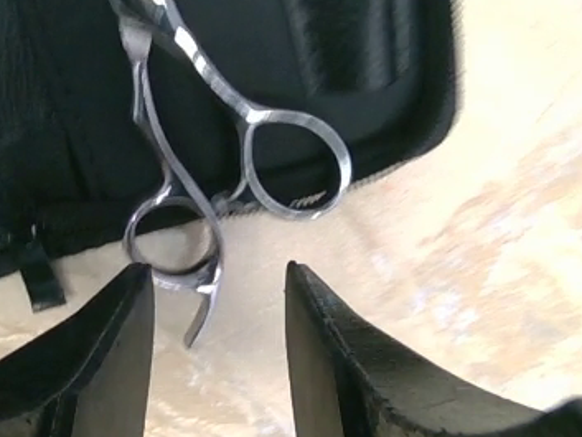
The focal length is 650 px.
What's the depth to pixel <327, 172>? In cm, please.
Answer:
15.6 cm.
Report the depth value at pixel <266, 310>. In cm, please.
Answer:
18.6 cm.
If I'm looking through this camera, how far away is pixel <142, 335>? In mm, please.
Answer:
127 mm.
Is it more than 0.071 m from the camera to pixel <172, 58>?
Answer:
Yes.
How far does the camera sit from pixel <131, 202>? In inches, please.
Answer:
5.9 in.
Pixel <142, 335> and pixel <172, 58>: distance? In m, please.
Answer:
0.059 m.
